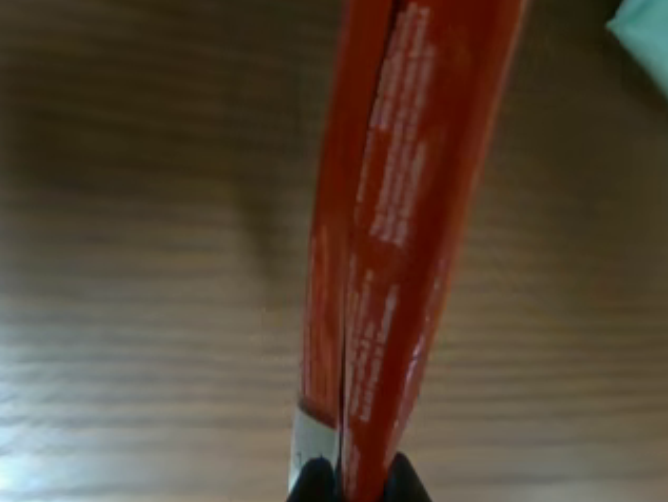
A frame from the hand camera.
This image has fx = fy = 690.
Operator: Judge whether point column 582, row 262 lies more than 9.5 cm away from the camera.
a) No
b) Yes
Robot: b) Yes
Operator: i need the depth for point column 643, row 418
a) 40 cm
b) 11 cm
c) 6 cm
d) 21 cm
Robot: d) 21 cm
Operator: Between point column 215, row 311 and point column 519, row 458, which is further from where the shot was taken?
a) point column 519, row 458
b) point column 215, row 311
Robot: a) point column 519, row 458
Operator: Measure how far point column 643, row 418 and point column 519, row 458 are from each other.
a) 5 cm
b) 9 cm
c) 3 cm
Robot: a) 5 cm
